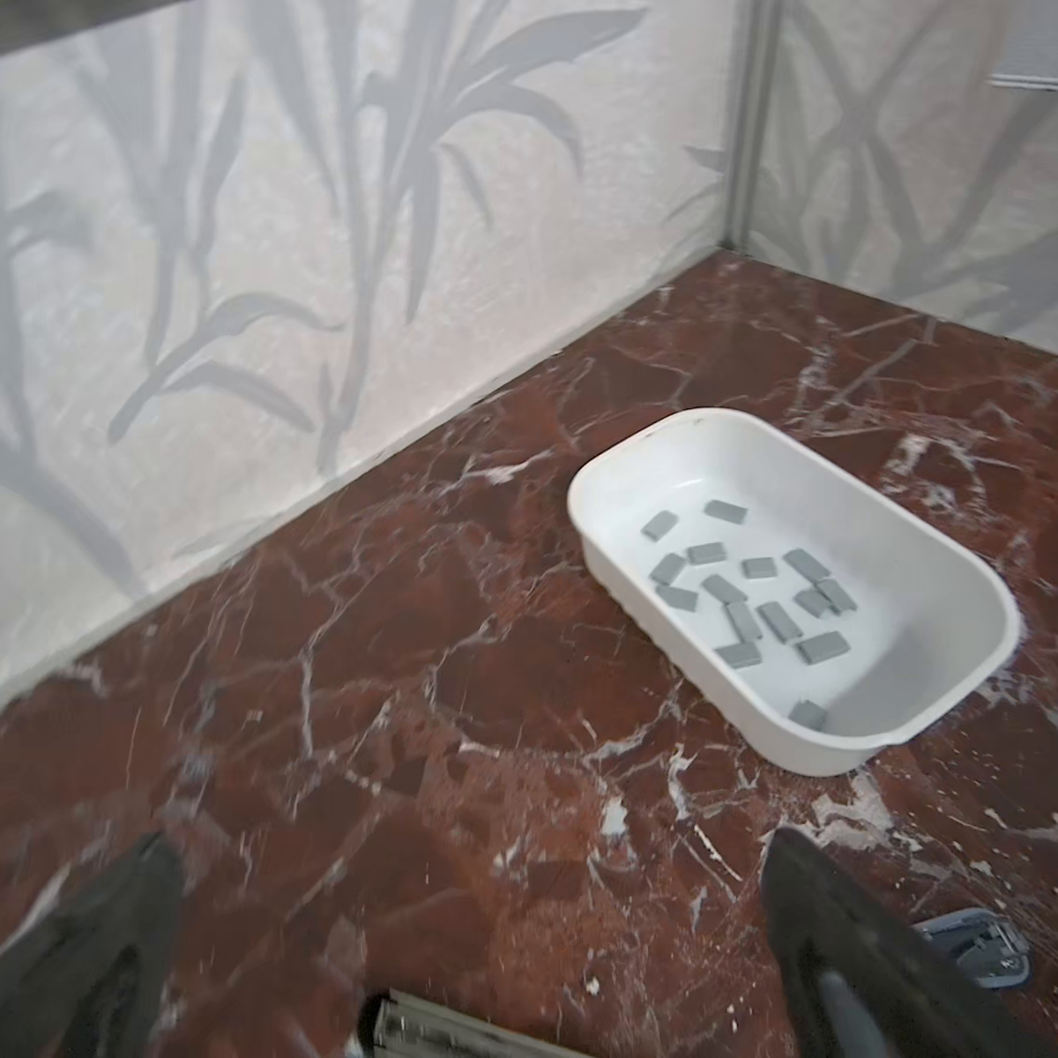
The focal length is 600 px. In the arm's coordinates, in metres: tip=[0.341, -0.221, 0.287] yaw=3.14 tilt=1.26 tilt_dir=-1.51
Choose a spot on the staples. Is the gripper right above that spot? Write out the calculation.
Staples: pixel (778, 620)
Going straight down, the gripper lands: below the image
Gap right in the image ≈ 0.166 m
Gap up in the image ≈ 0.209 m
Image right, in the arm's axes = (cos(yaw), sin(yaw)) = (cos(3.14), sin(3.14)) = (-1.000, 0.002)
Image up, in the arm's axes = (-sin(yaw), cos(yaw)) = (-0.002, -1.000)
Move = gap right * image right + gap up * image up = 0.166 * (-1.000, 0.002) + 0.209 * (-0.002, -1.000) = (-0.166, -0.209) m
Goal = tip + move = (0.341, -0.221) + (-0.166, -0.209) = (0.175, -0.430) m
Length of the move = sqrt((-0.166)^2 + (-0.209)^2) = 0.267 m
Lined up (within 0.02 m)? 0.267 >= 0.02, so no
